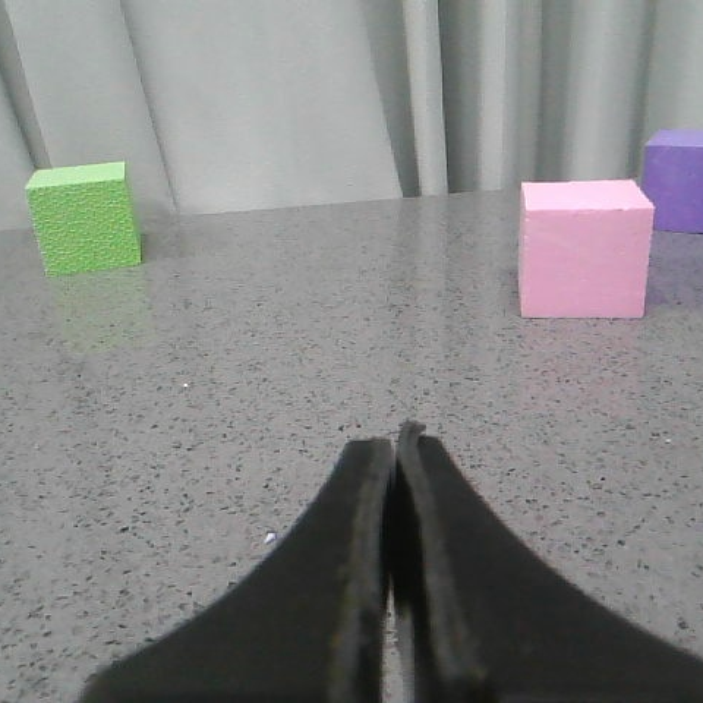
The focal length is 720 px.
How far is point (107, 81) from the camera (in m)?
0.562
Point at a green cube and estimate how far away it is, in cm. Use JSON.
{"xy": [79, 204], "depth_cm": 46.9}
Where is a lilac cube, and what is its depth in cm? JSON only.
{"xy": [692, 164], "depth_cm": 48.5}
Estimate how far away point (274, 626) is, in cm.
6.6
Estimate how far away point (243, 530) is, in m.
0.237
